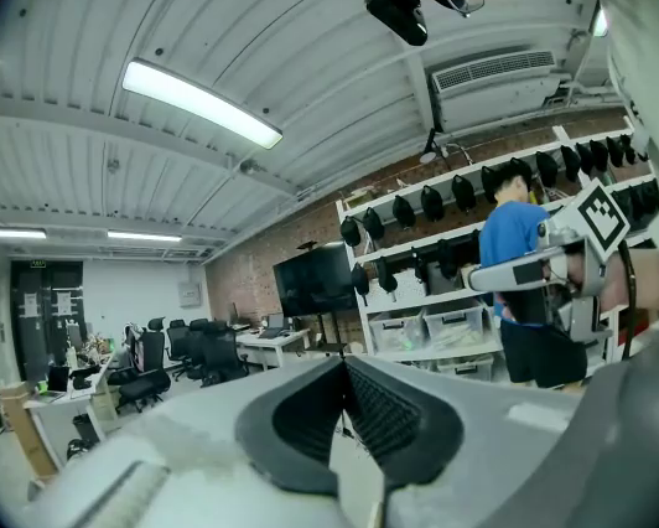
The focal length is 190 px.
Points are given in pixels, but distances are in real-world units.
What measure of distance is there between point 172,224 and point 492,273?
376.4 centimetres

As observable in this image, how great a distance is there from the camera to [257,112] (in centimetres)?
127.8

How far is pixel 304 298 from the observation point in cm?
203.7

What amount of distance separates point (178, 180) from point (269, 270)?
179.6 centimetres

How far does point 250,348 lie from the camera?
10.538 ft

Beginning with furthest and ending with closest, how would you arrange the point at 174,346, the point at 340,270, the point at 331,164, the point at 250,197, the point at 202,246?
1. the point at 202,246
2. the point at 174,346
3. the point at 250,197
4. the point at 331,164
5. the point at 340,270

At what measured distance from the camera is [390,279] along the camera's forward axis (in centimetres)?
130.6

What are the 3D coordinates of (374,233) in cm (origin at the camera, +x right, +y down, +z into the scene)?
(34.1, -22.9, 137.5)

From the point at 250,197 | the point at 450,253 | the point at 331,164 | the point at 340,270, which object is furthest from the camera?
the point at 250,197

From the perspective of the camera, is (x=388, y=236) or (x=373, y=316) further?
(x=388, y=236)

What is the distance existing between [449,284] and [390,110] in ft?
5.561

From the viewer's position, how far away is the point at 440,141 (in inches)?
59.29

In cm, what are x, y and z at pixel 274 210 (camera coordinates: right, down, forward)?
(-85.5, -83.1, 277.2)

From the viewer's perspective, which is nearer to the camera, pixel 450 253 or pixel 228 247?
pixel 450 253

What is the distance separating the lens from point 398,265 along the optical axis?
1.765 metres

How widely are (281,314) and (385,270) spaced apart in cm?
161.9

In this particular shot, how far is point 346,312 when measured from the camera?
7.229 feet

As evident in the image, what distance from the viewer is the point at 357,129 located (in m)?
1.696

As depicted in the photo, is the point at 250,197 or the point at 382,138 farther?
the point at 250,197

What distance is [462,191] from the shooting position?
3.264 feet

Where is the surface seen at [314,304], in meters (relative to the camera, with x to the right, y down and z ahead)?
(-0.165, 0.428, 1.959)

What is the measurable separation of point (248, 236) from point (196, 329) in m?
1.695

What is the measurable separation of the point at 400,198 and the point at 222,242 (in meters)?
3.688
